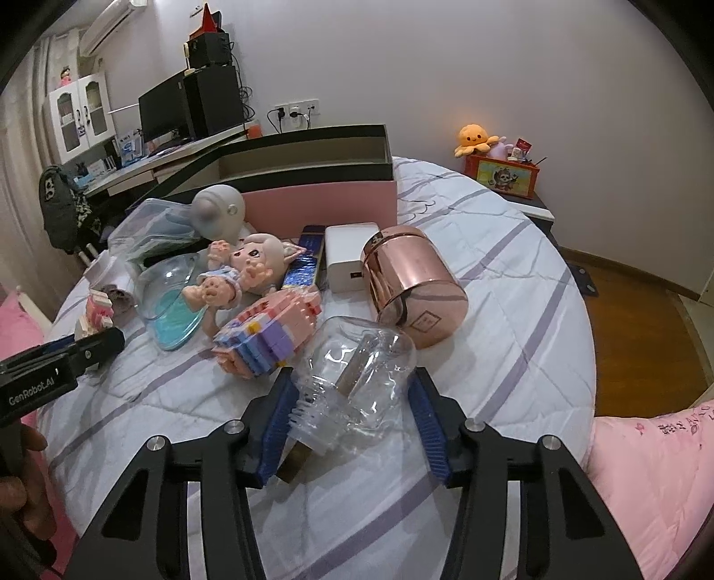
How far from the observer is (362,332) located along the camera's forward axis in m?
0.13

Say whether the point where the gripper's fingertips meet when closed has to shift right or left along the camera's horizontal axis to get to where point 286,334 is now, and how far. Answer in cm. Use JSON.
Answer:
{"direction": "left", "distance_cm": 2.8}

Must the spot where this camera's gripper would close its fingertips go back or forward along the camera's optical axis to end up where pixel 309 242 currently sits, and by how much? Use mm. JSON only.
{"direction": "forward", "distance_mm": 64}

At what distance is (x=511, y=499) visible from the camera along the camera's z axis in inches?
2.93

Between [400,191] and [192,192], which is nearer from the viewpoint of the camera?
[192,192]

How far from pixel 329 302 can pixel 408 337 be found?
0.191 feet

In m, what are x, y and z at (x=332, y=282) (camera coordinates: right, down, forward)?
(-0.012, -0.014, 0.166)

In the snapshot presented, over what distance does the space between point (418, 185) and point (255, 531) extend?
12.87 inches

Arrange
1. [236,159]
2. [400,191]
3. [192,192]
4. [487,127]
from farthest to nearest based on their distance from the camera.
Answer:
1. [487,127]
2. [236,159]
3. [400,191]
4. [192,192]

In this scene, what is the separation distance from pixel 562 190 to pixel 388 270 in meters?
1.58

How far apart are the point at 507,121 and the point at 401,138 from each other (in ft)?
1.79

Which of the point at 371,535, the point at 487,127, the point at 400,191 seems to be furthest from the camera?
the point at 487,127

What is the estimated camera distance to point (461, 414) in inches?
3.16

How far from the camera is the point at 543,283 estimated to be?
0.525ft

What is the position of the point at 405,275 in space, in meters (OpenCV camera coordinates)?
(0.023, -0.013, 0.115)

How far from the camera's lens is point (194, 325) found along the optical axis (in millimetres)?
157

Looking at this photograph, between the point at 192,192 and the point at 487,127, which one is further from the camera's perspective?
the point at 487,127

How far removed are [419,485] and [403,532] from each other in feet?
0.07

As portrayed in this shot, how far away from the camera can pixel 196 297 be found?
0.14 meters

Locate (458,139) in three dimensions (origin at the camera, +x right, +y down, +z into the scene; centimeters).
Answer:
(51.3, -80.3, 107.9)

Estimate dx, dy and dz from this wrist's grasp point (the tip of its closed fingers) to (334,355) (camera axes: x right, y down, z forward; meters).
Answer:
(-0.009, -0.014, -0.008)

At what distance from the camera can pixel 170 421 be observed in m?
0.11

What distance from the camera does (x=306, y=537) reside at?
74mm

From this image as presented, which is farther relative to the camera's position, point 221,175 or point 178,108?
point 178,108

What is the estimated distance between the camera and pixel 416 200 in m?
0.26

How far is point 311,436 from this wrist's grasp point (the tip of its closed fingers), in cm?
3.9

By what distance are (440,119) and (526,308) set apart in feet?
4.23
